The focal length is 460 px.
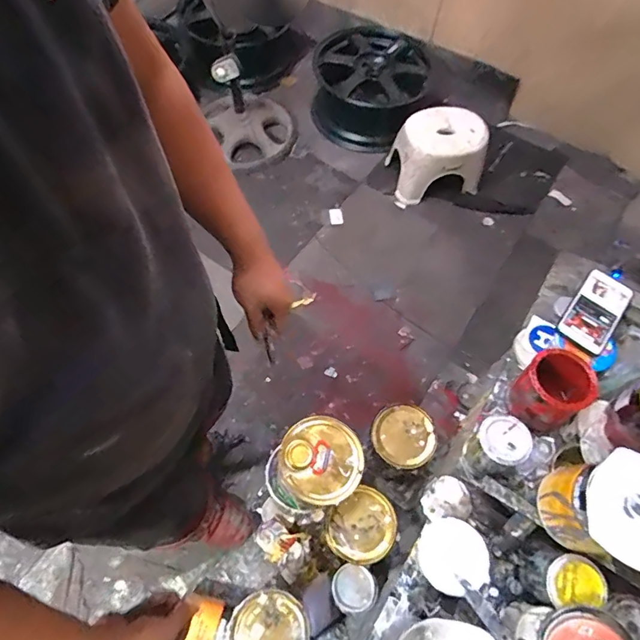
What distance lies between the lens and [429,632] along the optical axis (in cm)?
57.2

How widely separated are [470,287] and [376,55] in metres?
1.02

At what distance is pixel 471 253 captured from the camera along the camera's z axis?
1.80m

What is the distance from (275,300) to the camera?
2.022ft

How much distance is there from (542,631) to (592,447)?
0.836 feet

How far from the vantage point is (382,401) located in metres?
1.42

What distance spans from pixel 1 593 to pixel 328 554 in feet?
3.22

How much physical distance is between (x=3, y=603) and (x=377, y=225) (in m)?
1.58

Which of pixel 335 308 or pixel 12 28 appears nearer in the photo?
pixel 12 28

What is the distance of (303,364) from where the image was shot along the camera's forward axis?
4.831 feet

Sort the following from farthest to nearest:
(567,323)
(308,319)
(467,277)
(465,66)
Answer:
(465,66) > (467,277) > (308,319) > (567,323)

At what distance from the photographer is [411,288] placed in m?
1.67

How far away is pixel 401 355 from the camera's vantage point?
1.51 meters

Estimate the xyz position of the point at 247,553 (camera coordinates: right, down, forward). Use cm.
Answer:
(-19.4, 62.2, 123.6)

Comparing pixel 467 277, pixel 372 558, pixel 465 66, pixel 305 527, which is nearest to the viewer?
pixel 372 558

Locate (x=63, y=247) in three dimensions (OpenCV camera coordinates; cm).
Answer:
(-13.5, -3.8, 24.4)

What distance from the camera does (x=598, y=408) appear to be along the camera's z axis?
727 mm

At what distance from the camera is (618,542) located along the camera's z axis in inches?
19.72

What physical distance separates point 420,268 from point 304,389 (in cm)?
67.4

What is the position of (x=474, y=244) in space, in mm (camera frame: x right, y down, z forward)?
(607, -295, 1817)

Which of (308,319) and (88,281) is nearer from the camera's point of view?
(88,281)

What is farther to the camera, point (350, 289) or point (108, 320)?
point (350, 289)

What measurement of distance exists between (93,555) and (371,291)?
3.656ft
